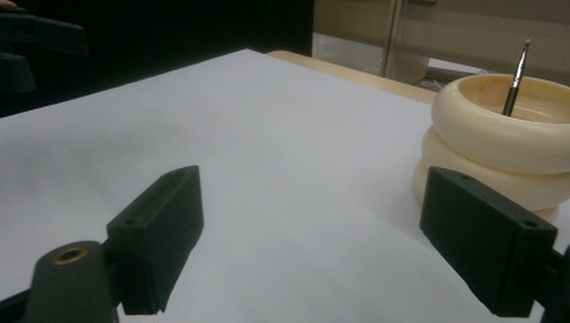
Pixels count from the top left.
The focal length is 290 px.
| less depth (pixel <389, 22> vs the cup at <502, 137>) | The cup at <502, 137>. |
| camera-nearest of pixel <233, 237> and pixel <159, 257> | Pixel <159, 257>. |
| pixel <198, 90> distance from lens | 47.2 cm. |
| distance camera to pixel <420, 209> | 25.4 cm. |
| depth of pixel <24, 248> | 23.6 cm. |
